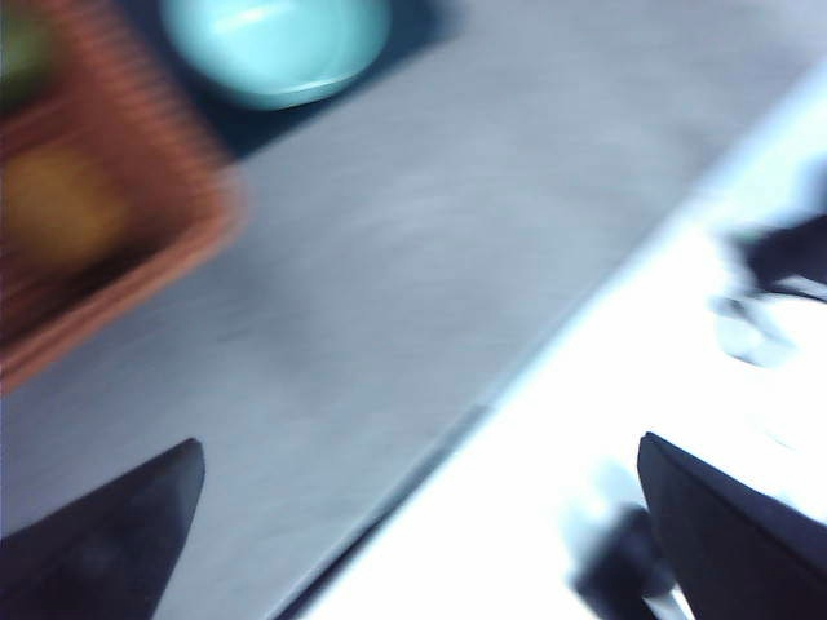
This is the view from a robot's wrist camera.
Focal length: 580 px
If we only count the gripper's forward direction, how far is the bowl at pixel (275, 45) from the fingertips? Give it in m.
0.389

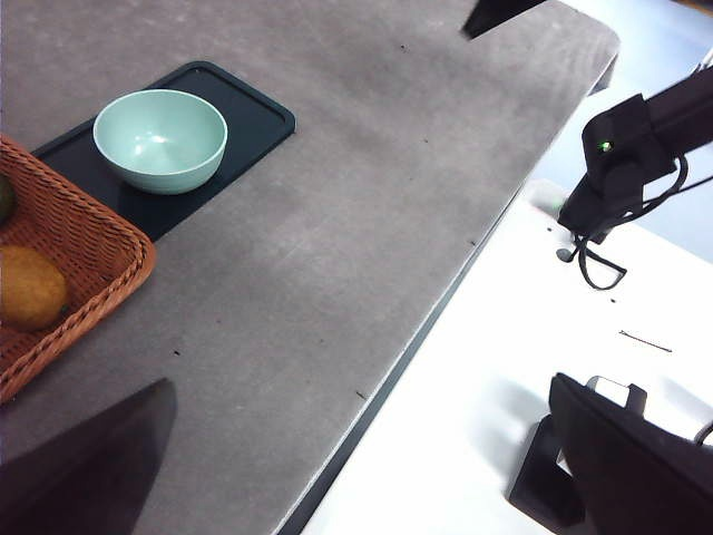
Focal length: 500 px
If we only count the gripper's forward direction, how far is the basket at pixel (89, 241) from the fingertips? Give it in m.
0.307

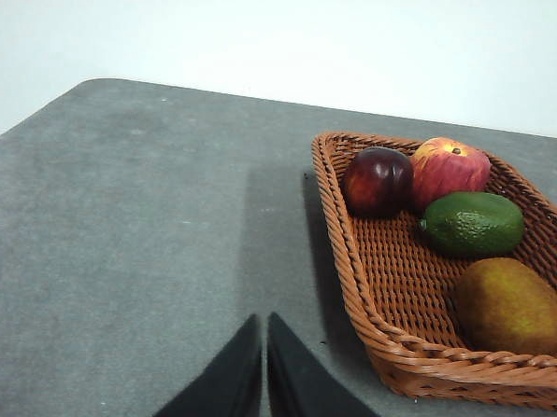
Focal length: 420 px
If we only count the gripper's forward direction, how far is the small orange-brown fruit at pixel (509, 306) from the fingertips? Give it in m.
0.111

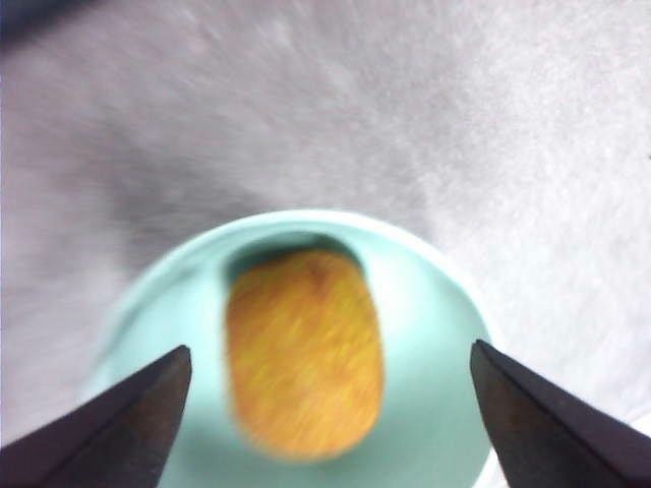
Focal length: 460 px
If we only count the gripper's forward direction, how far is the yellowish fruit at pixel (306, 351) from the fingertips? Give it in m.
0.017

